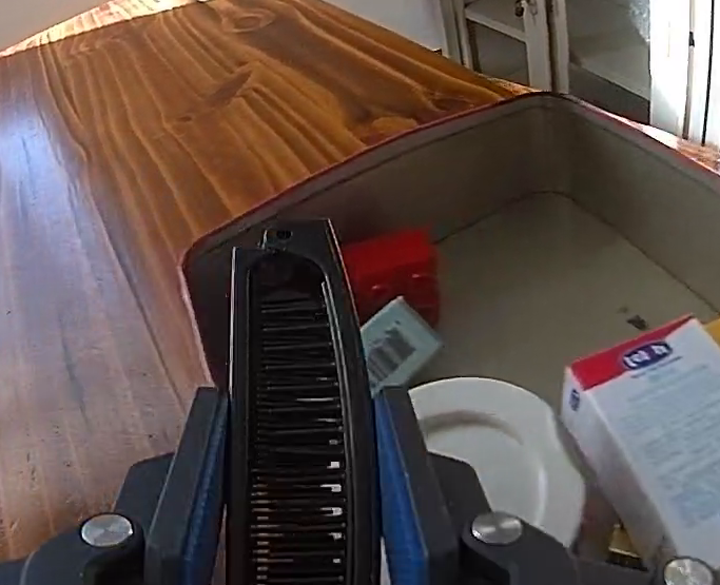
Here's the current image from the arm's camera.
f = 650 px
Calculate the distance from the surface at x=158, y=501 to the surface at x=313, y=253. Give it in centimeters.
7.0
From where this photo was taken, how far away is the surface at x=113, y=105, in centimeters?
48.3
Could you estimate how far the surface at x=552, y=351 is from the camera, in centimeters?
23.6
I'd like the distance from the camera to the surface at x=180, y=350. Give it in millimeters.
274
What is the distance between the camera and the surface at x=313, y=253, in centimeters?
14.1
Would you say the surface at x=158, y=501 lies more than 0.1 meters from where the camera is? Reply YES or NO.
NO
